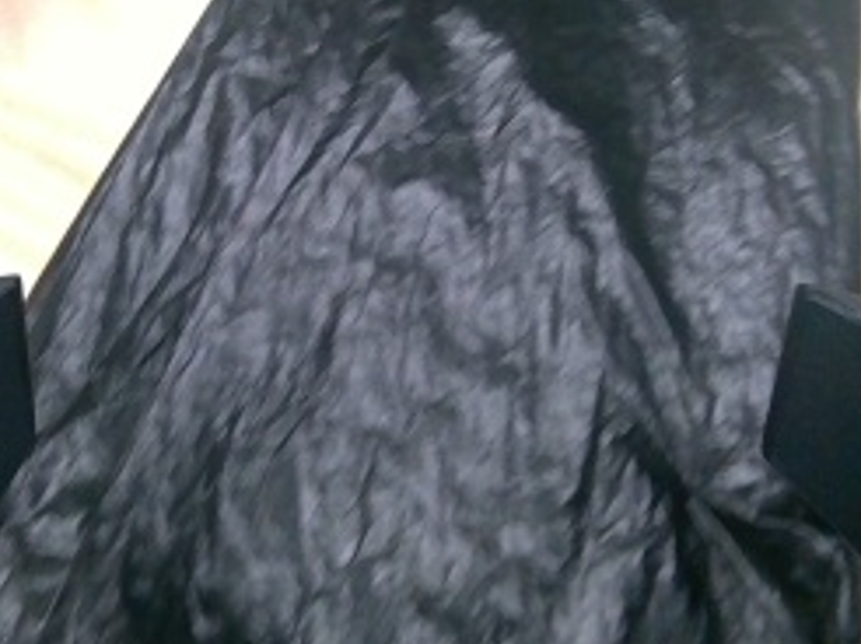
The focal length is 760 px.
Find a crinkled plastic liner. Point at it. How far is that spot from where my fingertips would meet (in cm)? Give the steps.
Where the fingertips would meet: pixel (381, 289), depth ≈ 11.2 cm
Crinkled plastic liner: pixel (477, 194), depth ≈ 13.7 cm
Ahead = object depth − fingertip depth = 13.7 − 11.2 = 2.5 cm
Right of the fingertips ≈ 1.9 cm
Down from the fingertips ≈ -1.6 cm
Distance = √(ahead² + right² + down²) = √(2.5² + 1.9² + (-1.6)²) = 3.5 cm
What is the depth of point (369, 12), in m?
0.161
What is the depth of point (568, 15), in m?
0.159
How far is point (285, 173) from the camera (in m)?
0.140
